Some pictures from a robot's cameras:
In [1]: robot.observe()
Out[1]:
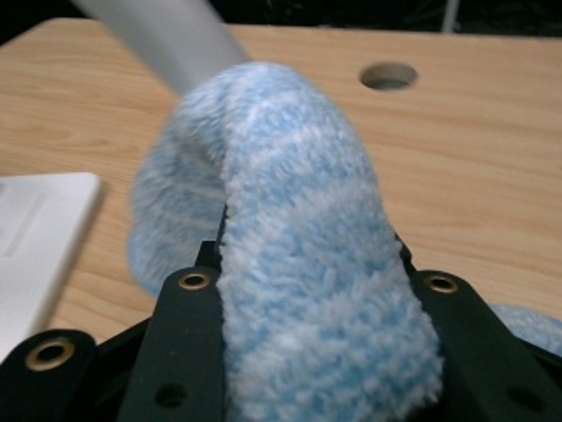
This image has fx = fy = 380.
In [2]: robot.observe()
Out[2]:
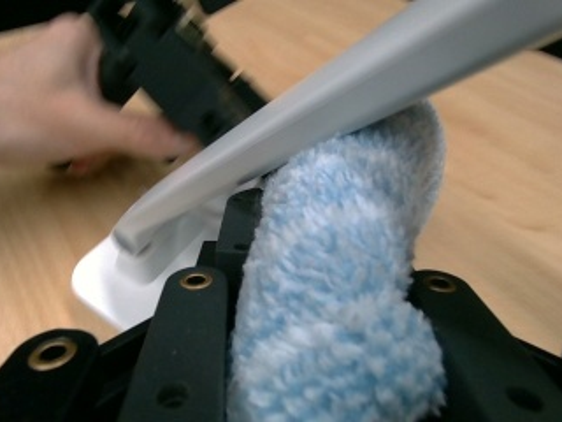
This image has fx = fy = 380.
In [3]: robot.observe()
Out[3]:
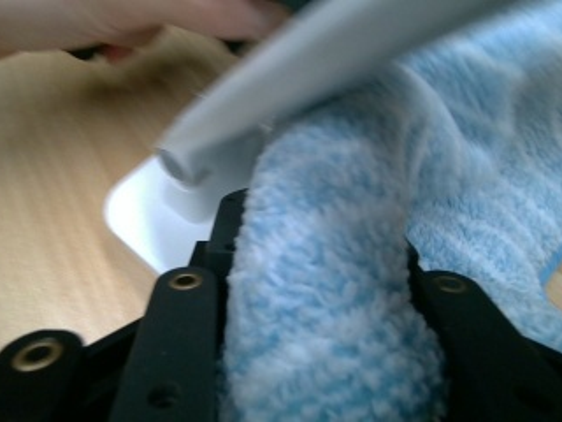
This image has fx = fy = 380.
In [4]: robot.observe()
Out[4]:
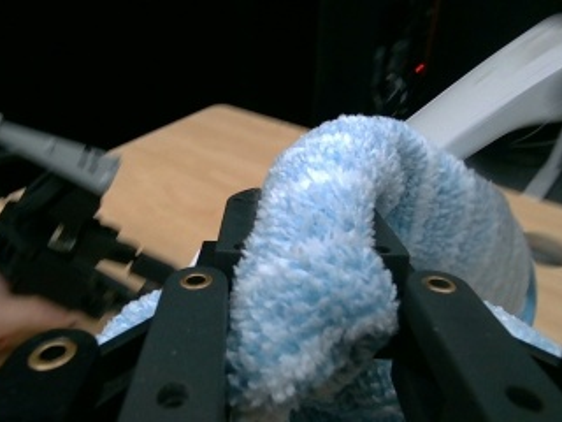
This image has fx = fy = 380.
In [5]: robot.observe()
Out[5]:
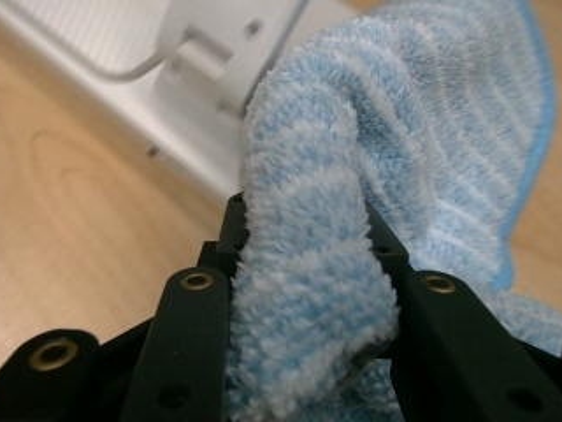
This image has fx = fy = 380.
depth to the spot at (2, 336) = 12 centimetres
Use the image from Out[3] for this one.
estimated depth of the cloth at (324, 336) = 6 centimetres
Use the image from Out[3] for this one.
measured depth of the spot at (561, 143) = 17 centimetres
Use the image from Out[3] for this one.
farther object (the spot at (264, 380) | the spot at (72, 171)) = The spot at (72, 171)
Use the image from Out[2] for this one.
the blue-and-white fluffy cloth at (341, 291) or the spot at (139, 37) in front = The blue-and-white fluffy cloth at (341, 291)
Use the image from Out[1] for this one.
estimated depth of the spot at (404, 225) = 23 centimetres
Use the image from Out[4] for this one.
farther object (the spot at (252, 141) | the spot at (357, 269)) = The spot at (252, 141)
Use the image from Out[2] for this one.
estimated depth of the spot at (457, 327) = 6 centimetres
